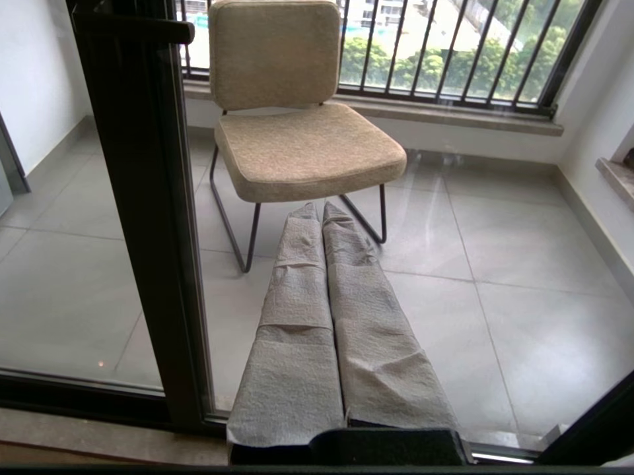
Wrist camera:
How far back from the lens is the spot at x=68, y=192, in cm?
Approximately 186.6 cm.
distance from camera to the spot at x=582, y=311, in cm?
Approximately 163.0 cm.
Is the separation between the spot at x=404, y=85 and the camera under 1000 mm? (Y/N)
N.
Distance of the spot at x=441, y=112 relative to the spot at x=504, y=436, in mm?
Approximately 1490 mm.
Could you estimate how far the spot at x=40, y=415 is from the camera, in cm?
Approximately 111.2 cm.
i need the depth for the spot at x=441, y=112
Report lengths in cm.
Approximately 215.8 cm.
